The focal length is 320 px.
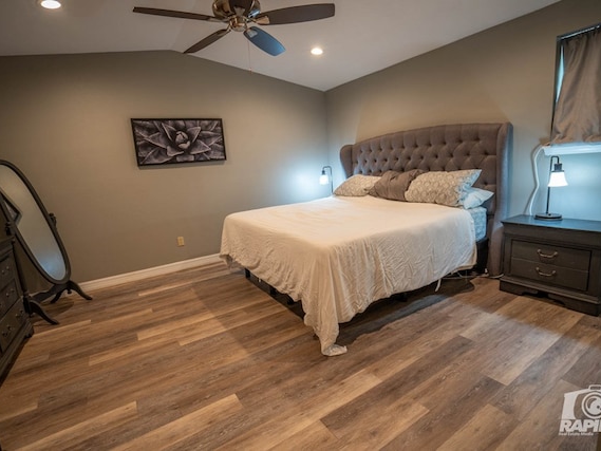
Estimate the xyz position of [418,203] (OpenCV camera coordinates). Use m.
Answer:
(1.17, -0.22, 3.17)

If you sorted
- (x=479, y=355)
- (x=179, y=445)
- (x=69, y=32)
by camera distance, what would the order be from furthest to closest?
(x=69, y=32) > (x=479, y=355) > (x=179, y=445)

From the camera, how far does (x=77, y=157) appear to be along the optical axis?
3.25 metres

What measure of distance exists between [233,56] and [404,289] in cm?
320

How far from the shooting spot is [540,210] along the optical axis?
9.37ft

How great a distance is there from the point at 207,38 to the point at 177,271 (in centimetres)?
263

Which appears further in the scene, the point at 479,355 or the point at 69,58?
the point at 69,58

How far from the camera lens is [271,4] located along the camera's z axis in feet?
8.53

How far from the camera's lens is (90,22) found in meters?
2.60

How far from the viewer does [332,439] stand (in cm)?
143

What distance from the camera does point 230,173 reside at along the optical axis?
4.13 m

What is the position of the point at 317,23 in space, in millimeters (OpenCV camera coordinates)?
(154, -1865, 2926)

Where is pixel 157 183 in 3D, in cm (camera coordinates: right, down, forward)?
(-169, -50, 369)

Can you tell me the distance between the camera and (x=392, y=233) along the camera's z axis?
221 cm

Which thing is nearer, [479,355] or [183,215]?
[479,355]

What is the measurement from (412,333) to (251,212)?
180 centimetres

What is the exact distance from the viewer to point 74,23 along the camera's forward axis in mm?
2558

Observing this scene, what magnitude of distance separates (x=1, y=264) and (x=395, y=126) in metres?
4.06

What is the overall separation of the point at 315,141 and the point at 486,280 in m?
2.99

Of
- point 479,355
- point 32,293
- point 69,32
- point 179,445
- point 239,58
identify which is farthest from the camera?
point 239,58

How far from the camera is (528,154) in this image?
9.33 ft

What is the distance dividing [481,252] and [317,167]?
2.62m

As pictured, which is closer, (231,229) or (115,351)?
(115,351)
